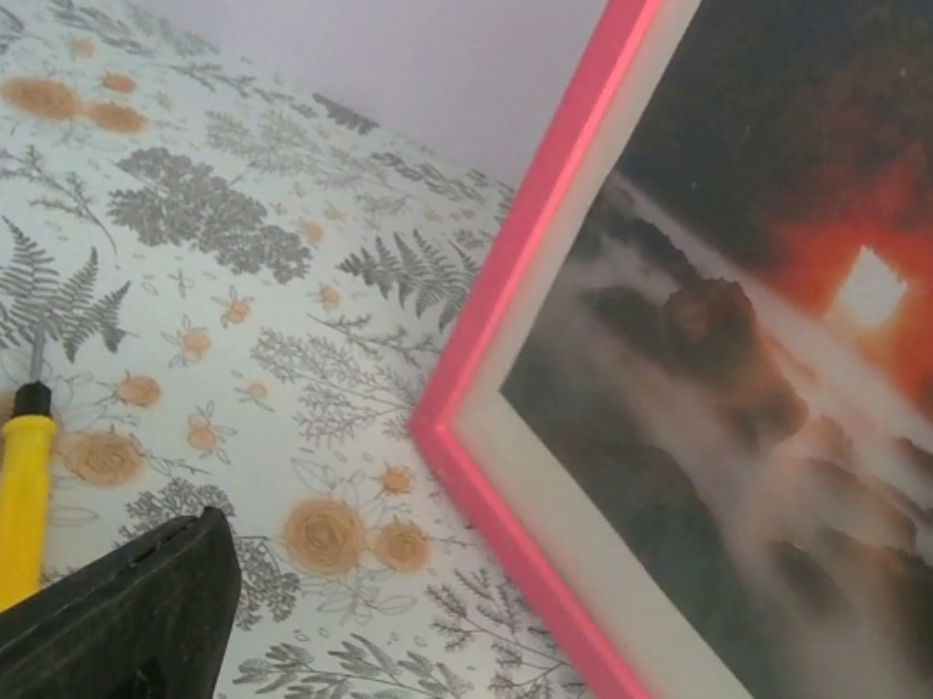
Input: Gripper needs to go left or right to reach the yellow-handled screwdriver? Format: JSON
Output: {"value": "left"}
Input: Determine if the end effector, advanced 12 centimeters along its pointing direction, would still be short of the yellow-handled screwdriver. Format: JSON
Output: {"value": true}
